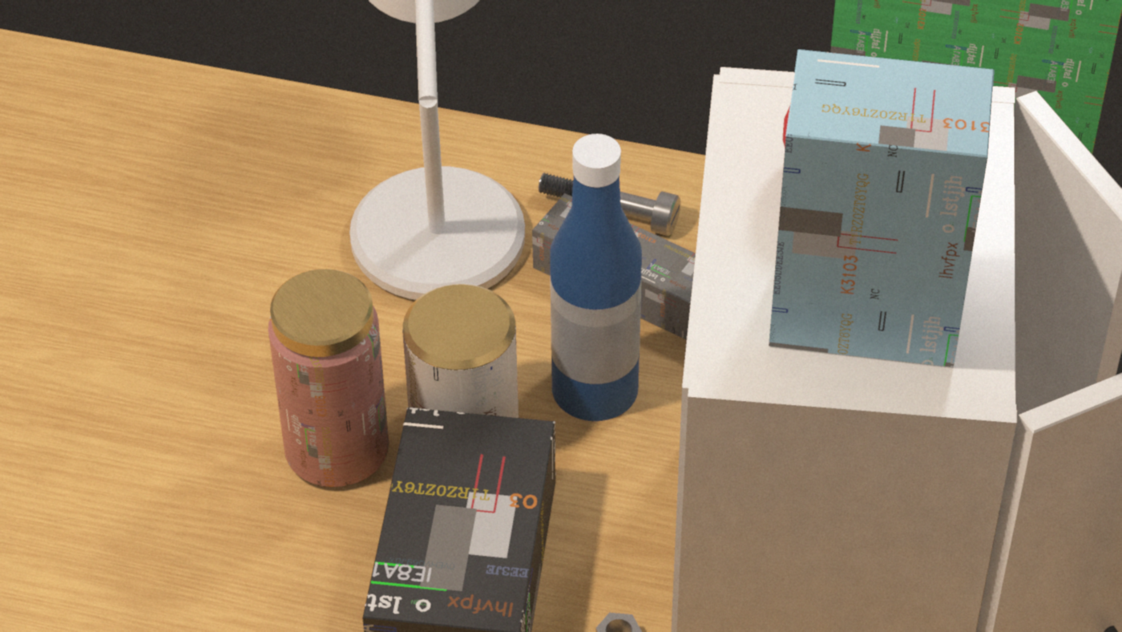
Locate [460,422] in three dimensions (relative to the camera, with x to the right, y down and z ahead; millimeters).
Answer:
(-65, 69, 1725)

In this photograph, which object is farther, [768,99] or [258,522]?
[258,522]

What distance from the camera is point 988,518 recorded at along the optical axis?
1442 mm

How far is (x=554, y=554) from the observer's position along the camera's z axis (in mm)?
1737

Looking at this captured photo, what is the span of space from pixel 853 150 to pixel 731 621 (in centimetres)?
35.9

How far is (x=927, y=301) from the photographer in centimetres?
136.9

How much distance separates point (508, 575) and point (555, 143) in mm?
451

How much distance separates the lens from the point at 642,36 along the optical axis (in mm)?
3184

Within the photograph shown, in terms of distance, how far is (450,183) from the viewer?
6.352ft

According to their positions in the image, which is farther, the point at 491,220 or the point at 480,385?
the point at 491,220

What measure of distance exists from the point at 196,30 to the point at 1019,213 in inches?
70.21

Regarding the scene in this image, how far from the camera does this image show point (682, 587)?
1.520 meters

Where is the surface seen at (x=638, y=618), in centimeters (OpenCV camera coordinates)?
(5.0, 19.4, 170.3)

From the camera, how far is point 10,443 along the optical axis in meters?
1.801

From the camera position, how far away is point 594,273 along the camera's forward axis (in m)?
1.703

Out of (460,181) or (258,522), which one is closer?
(258,522)

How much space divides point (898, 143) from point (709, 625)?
375 millimetres
